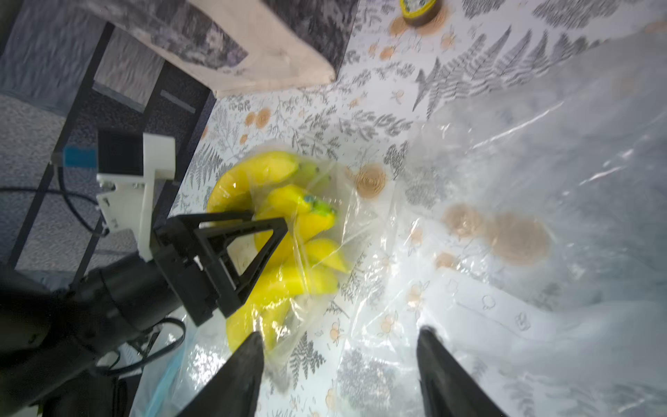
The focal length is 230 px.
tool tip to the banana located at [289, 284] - 146 millimetres
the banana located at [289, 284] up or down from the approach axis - down
